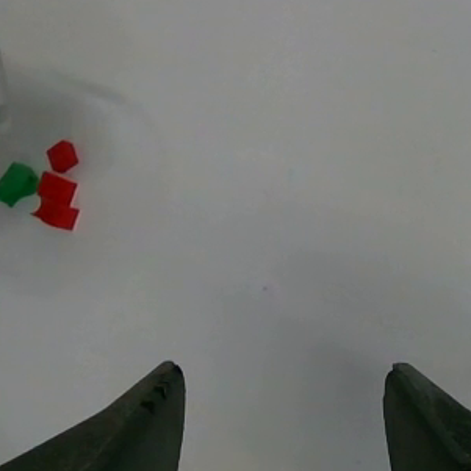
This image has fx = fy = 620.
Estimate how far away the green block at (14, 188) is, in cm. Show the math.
Physical size ≈ 2.9 cm
Opposite edges: (5, 202), (30, 168)
Size in the image = √((30 − 5)² + (202 − 168)²) = 42 px
Distance = focal length × physical size ÷ size in the image = 620 × 2.9 ÷ 42 = 42.8 cm
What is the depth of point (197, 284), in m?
0.372
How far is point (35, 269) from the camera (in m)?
0.417
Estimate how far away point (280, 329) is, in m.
0.350
